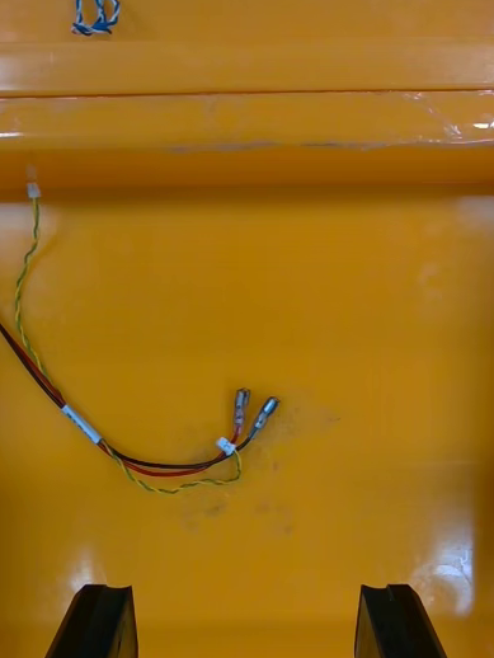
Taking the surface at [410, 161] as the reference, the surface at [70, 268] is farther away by 4.3 centimeters.
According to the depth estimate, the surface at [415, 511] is 24.9 centimeters from the camera.
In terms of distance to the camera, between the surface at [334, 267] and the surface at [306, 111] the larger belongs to the surface at [334, 267].
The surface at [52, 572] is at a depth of 25.4 centimeters.
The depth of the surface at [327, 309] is 23.2 centimeters.
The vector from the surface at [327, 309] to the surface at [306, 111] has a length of 9.6 centimeters.
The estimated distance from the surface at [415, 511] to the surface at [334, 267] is 13.0 centimeters.
